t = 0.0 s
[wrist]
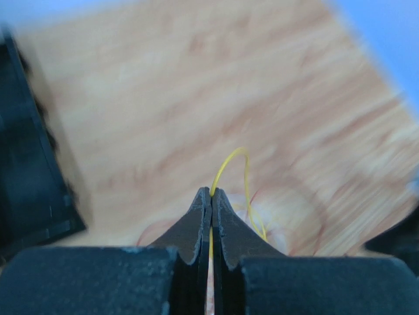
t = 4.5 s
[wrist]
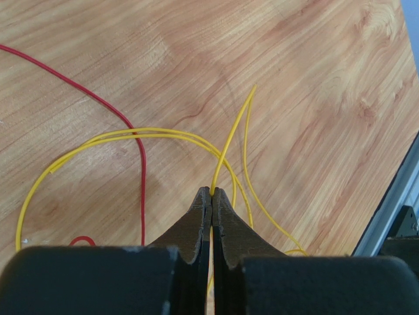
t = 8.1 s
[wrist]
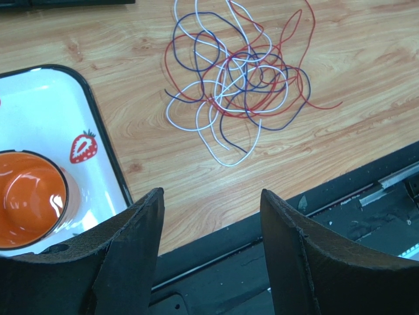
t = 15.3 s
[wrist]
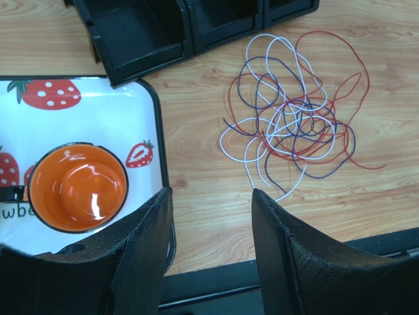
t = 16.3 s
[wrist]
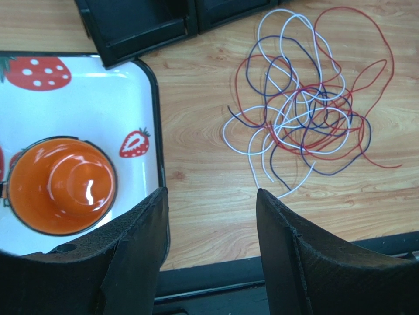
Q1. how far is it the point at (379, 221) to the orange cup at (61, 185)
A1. 443 mm

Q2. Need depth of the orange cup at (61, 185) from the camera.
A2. 313 mm

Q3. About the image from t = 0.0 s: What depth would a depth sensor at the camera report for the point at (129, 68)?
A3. 489 mm

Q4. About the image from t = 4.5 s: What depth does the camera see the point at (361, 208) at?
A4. 332 mm

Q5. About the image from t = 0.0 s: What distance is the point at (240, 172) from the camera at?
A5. 474 mm

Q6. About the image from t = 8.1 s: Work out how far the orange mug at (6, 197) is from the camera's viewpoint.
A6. 307 mm

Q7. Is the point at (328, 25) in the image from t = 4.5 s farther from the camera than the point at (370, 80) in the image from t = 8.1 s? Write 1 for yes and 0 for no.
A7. 0

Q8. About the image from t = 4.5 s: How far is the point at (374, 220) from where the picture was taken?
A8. 359 mm

